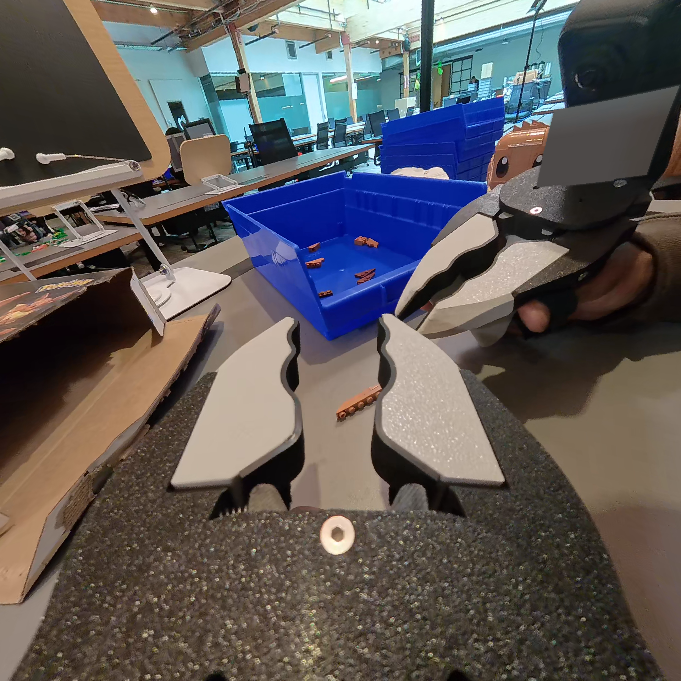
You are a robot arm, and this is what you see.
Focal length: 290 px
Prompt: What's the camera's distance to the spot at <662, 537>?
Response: 13.3 cm.

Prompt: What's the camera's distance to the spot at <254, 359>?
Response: 9.8 cm.

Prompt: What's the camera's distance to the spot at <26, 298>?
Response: 27.8 cm.

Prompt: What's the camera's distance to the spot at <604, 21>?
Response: 11.6 cm.

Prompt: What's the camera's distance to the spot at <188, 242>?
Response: 368.4 cm.

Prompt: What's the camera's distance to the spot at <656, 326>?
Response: 23.9 cm.

